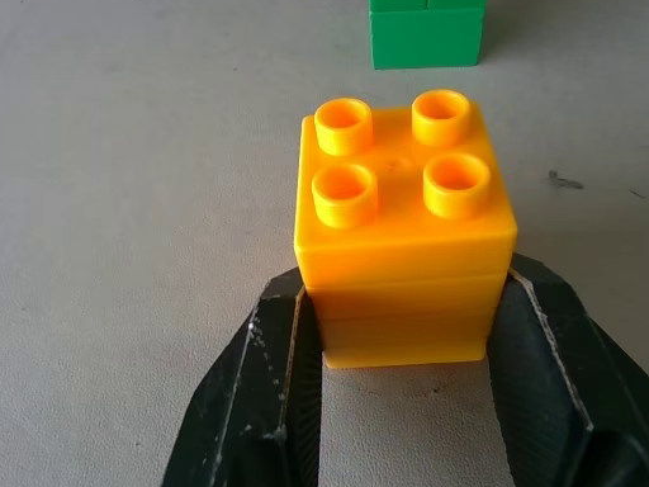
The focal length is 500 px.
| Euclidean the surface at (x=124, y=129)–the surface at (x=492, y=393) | 133 millimeters. |
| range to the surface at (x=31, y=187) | 151 millimeters. |
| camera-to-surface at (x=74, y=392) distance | 112 millimeters. |
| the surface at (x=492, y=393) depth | 95 millimeters. |
